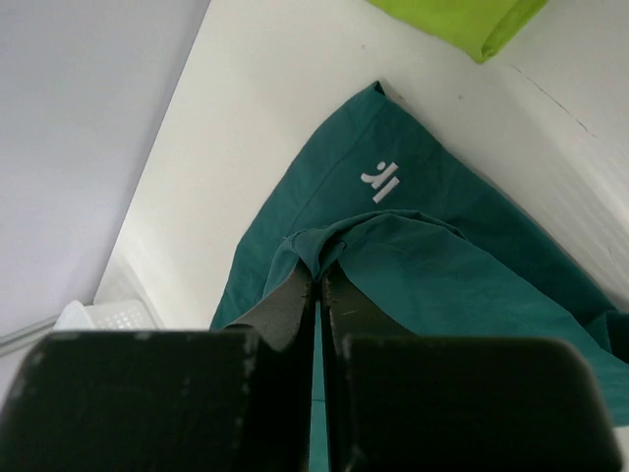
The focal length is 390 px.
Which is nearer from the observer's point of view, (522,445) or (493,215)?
(522,445)

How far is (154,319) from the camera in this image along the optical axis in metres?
0.669

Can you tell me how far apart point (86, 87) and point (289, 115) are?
20.2 centimetres

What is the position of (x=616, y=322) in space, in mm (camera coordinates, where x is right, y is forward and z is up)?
(211, 256, -74)

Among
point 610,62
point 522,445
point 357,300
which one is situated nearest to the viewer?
point 522,445

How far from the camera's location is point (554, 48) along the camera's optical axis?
26.4 centimetres

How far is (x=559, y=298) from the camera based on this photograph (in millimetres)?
278

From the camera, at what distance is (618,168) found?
0.832 ft

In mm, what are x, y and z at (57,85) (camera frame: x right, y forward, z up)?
(-241, 351, 123)

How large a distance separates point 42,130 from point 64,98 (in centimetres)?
4.2

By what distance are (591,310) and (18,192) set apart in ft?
1.841

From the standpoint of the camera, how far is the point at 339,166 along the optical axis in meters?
0.357

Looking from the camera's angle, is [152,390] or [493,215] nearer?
[152,390]

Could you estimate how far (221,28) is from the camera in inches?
16.36

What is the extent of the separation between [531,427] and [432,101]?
0.322 metres

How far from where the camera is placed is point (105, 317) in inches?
24.07

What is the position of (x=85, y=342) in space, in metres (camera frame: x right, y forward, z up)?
(-0.024, 0.039, -0.013)

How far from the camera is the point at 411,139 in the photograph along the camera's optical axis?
316 mm

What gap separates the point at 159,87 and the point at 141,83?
0.085 ft

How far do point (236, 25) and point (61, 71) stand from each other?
7.05 inches

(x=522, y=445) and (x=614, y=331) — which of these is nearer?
(x=522, y=445)

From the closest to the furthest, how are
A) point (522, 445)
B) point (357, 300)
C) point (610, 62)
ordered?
point (522, 445) < point (357, 300) < point (610, 62)

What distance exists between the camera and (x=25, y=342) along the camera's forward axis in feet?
2.322
